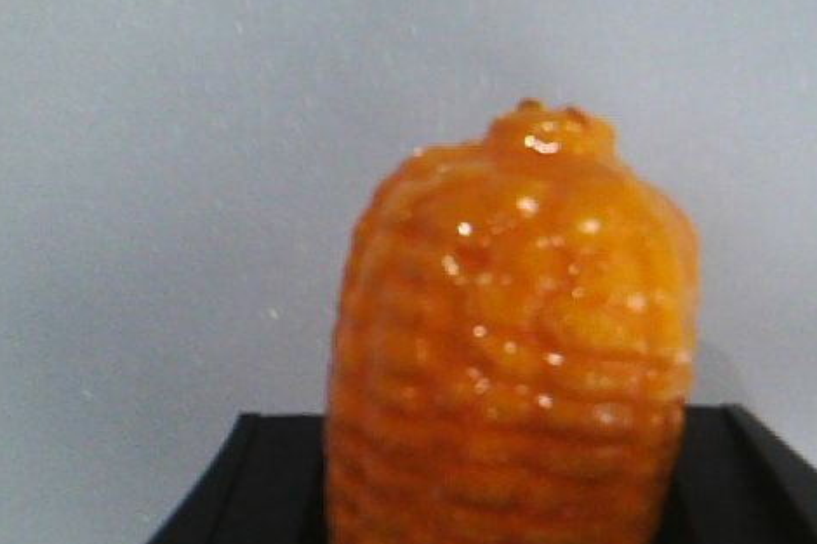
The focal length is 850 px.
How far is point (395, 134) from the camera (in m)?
0.154
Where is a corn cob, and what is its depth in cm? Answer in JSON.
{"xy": [515, 338], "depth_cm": 8.4}
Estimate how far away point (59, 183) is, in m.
0.159
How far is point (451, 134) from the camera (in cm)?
15.4
